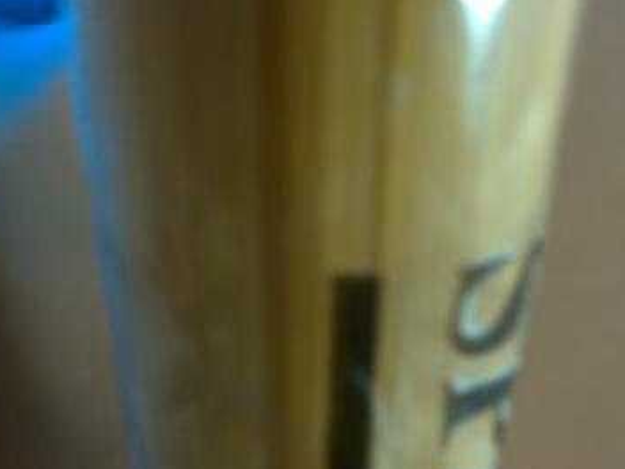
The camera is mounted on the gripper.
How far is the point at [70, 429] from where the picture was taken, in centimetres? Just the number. 17.1
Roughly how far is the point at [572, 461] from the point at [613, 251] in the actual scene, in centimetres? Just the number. 17.7
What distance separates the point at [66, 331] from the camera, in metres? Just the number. 0.171
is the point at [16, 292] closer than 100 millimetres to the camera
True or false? False
